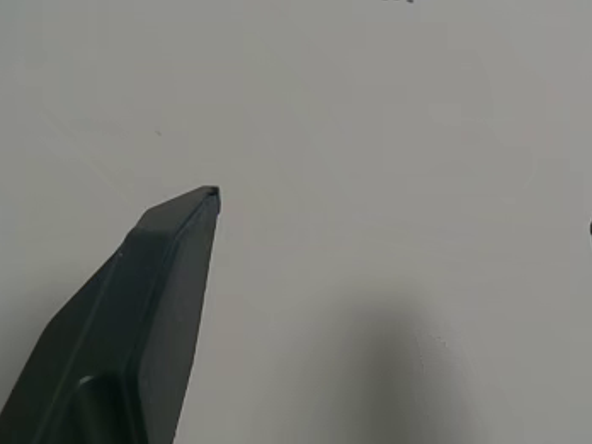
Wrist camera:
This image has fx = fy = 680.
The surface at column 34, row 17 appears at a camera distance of 10.9 inches.
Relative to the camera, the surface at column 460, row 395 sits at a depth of 6.7 inches.
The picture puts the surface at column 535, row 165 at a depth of 8.4 inches.
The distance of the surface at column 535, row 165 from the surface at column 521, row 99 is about 1.2 inches.
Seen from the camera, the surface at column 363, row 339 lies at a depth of 7.2 inches.
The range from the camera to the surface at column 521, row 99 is 9.2 inches.
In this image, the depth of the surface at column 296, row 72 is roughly 9.8 inches.
